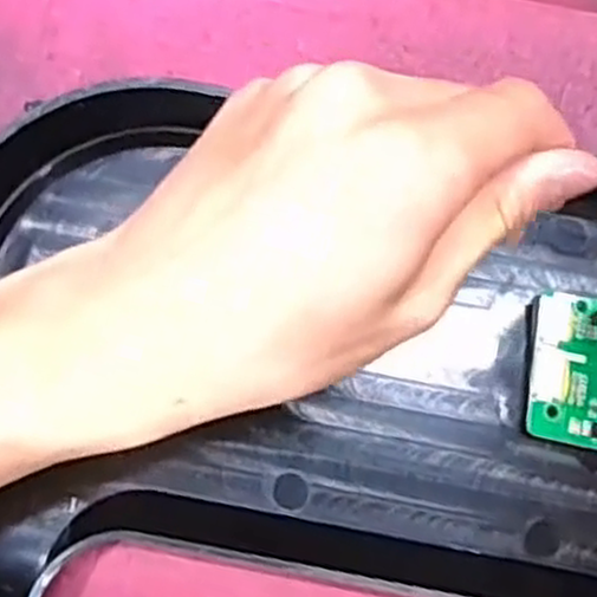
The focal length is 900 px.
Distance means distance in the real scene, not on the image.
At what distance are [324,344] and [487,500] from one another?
0.402 feet

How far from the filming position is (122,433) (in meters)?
0.213

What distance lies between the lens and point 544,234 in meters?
0.318

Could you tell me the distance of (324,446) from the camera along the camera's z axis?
303 millimetres

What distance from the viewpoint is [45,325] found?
216 millimetres

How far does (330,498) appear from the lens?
0.985 feet

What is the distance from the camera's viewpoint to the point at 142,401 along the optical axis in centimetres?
21.1

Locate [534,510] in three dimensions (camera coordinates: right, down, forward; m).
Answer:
(0.076, 0.067, 0.304)

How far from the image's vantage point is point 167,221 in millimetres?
215

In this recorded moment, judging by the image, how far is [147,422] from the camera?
213 mm

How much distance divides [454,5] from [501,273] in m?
0.103

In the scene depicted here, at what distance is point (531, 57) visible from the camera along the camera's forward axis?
1.077 ft

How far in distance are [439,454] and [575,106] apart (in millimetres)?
136

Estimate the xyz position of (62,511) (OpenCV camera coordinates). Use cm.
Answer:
(-7.6, 6.7, 29.5)

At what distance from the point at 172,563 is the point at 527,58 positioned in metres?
0.216

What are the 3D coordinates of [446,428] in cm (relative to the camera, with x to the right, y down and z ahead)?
(4.8, 4.2, 30.6)
